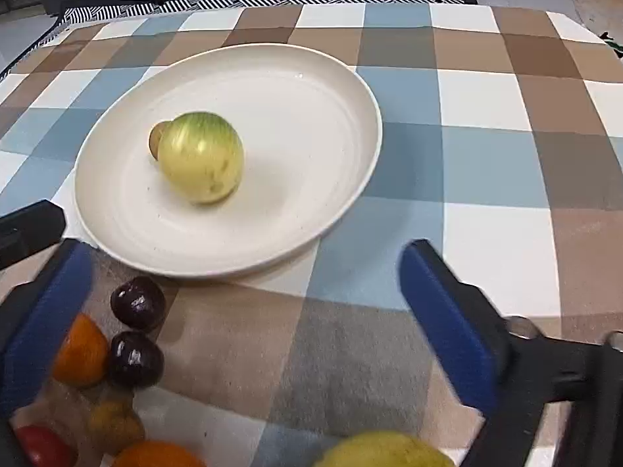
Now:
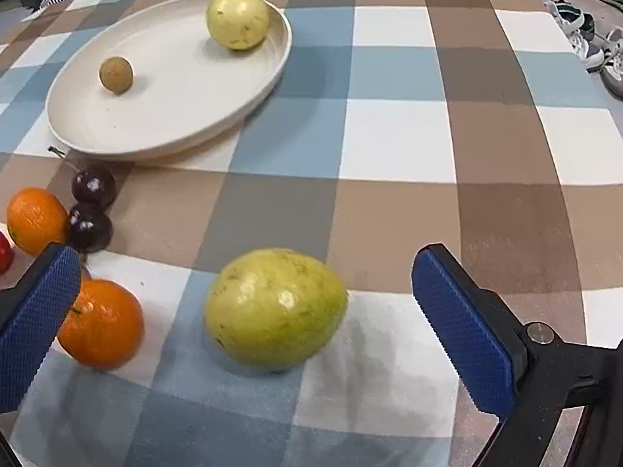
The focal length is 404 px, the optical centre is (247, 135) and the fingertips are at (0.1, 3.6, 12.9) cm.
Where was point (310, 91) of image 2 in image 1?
[398, 189]
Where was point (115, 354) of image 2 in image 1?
out of view
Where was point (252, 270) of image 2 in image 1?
out of view
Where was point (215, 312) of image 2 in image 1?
out of view
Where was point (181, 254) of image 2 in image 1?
[254, 401]
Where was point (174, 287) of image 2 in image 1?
[247, 441]
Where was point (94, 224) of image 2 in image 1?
[142, 359]
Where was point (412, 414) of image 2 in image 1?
out of view
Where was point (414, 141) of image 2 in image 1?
[520, 263]
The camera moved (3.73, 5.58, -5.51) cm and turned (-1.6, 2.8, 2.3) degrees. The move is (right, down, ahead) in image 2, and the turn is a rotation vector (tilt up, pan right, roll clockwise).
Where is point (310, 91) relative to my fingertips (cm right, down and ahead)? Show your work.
Same point in image 1: (398, 189)
Lens distortion: small
With the camera's turn undone = (398, 189) rotated by (1.6, -2.8, -2.3) degrees = (377, 171)
Shift in y = 171 − 91 = 80 px
Pixels from centre = 171 − 135 = 36 px
Depth = (focal length × move down − pixels from centre × move ahead) ÷ shift = (404 × 5.58 − 36 × (-5.51)) ÷ 80 = (2254.32 − (-198.36)) ÷ 80 = 2452.68 ÷ 80 = 30.7 cm
Right of the camera = (x − centre x) × depth ÷ focal length = (310 − 247) × 30.7 ÷ 404 = 4.8 cm
Down from the camera = (y − centre y) × depth ÷ focal length = (91 − 135) × 30.7 ÷ 404 = -3.3 cm
Offset = (right, down, depth) − fingertips = (4.8, -3.3, 30.7) − (0.1, 3.6, 12.9) = (4.7, -6.9, 17.8) cm
Would the fingertips close on that exact spot? no
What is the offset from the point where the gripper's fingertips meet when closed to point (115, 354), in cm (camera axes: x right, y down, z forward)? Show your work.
Same point in image 1: out of view, so can't triangulate
Estimated depth ≈ 16.5 cm
Right of the camera ≈ -6.3 cm
Down from the camera ≈ 10.4 cm
Offset = (right, down, depth) − fingertips = (-6.3, 10.4, 16.5) − (0.1, 3.6, 12.9) = (-6.4, 6.8, 3.6) cm
Would the fingertips close on that exact spot? no
